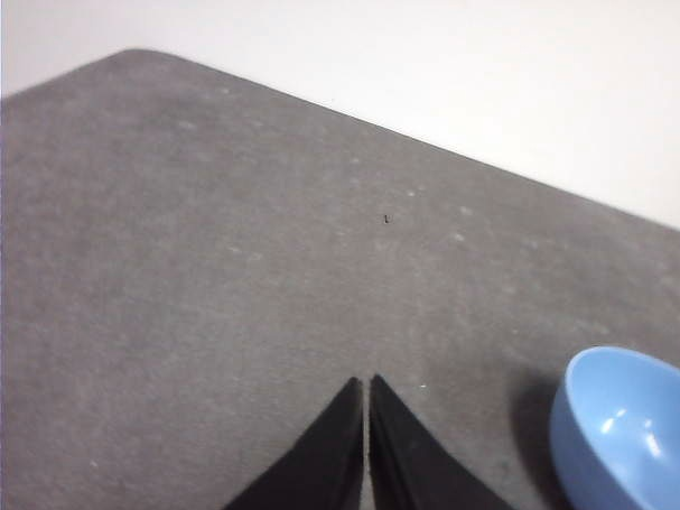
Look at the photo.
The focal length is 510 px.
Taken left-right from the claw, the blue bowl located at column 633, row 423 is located 162 mm right.
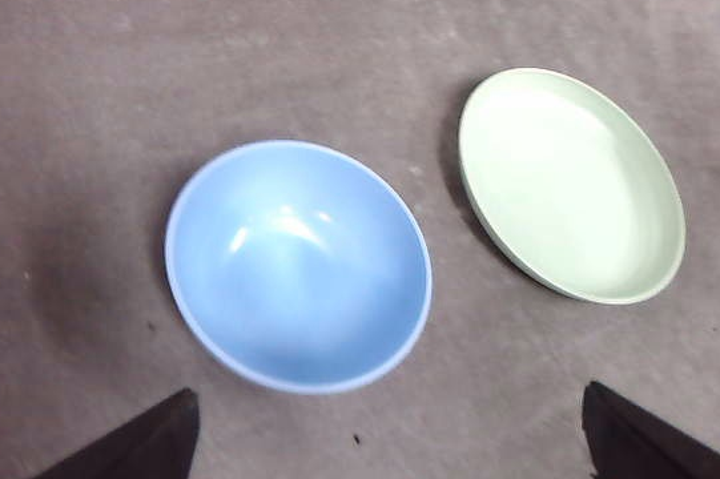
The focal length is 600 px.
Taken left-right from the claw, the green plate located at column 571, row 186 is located 141 mm right.
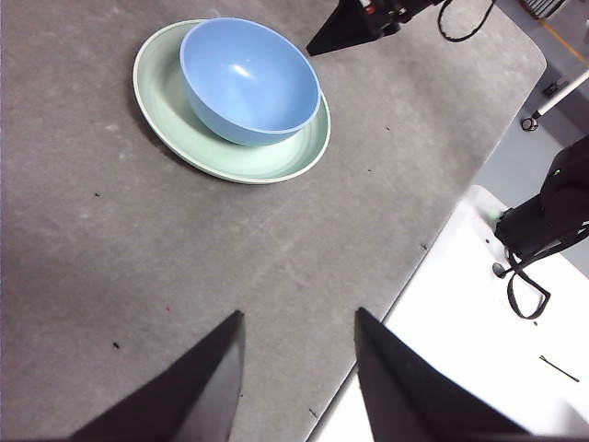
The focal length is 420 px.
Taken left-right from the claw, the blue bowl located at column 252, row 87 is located 54 mm left.
